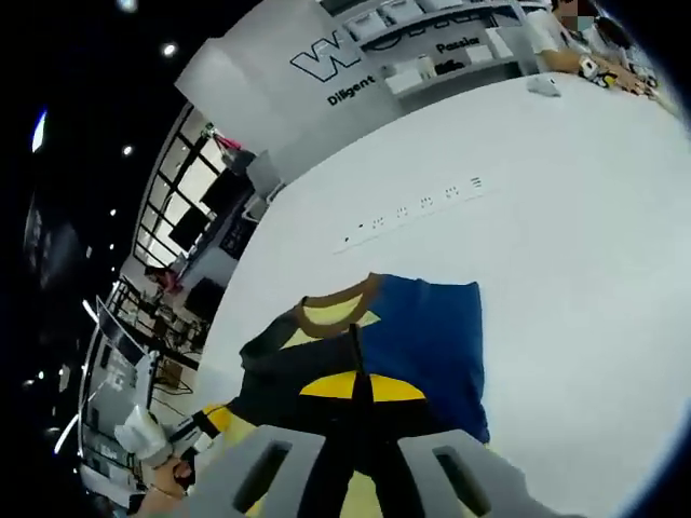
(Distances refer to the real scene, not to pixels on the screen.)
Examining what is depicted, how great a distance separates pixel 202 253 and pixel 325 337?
212.9 cm

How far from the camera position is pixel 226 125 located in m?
1.764

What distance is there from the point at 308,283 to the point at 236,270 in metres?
0.428

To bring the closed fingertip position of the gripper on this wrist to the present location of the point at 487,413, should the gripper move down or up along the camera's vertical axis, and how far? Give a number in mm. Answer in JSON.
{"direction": "down", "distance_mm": 56}

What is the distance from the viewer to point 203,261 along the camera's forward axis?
6.124 ft

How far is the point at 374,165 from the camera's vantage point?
52.4cm

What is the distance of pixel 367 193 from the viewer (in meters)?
0.445

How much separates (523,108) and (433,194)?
37.7 centimetres

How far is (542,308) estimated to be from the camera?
0.489 feet

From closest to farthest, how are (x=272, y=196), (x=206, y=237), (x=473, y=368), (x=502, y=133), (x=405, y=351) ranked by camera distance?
(x=473, y=368) < (x=405, y=351) < (x=502, y=133) < (x=272, y=196) < (x=206, y=237)

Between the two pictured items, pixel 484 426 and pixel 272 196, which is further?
pixel 272 196

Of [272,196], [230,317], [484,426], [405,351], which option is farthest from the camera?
[272,196]

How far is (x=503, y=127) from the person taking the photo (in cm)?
32.2

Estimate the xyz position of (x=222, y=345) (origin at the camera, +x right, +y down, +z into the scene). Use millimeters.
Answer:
(-314, 174, 436)

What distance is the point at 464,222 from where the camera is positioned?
0.257 m

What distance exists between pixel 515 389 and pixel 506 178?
0.885 ft

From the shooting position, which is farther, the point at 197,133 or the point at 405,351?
the point at 197,133

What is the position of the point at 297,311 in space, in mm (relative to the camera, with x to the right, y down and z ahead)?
(-94, 63, 334)

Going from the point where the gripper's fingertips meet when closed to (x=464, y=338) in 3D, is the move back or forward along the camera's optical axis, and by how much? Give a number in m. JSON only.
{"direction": "forward", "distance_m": 0.046}

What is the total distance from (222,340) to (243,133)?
7.701ft

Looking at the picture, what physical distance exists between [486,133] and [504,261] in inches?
12.72

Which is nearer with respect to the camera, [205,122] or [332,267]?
[332,267]

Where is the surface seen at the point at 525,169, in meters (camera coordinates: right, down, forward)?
(0.240, -0.145, 0.240)

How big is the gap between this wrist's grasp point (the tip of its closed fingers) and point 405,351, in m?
0.084

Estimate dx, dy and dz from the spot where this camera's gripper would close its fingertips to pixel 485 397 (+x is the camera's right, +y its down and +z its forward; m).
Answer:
(0.089, 0.046, 0.012)

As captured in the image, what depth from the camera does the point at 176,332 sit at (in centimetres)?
282.9

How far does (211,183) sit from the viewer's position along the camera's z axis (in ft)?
9.685
